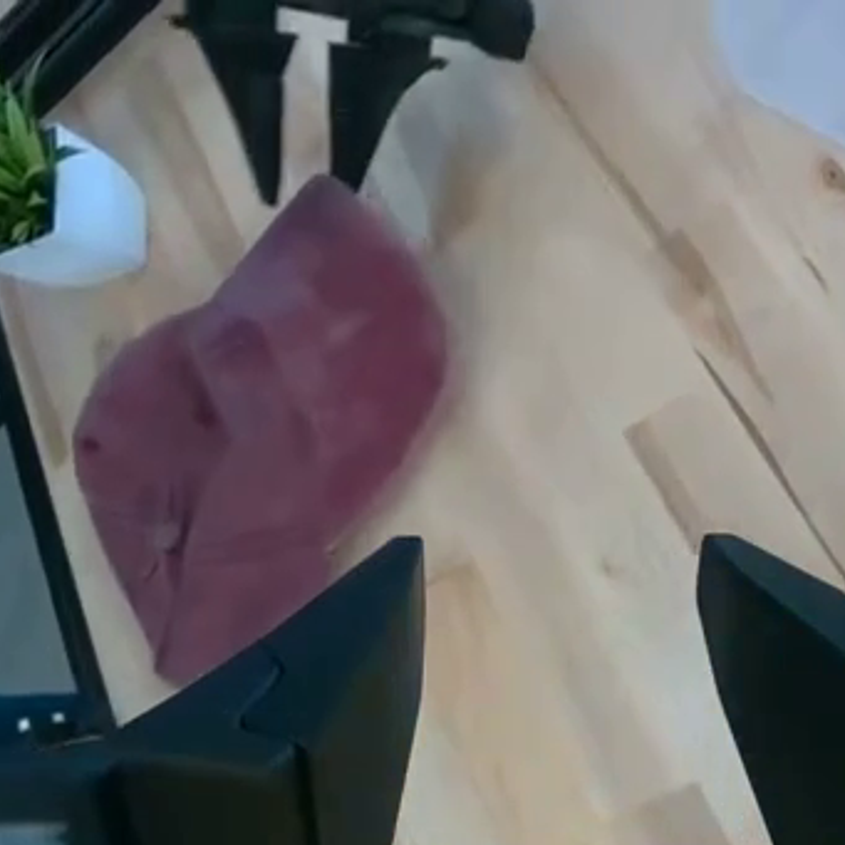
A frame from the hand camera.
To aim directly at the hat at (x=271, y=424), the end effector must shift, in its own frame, down.
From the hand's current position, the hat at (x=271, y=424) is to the left.
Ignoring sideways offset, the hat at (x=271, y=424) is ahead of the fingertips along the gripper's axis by 26.9cm.
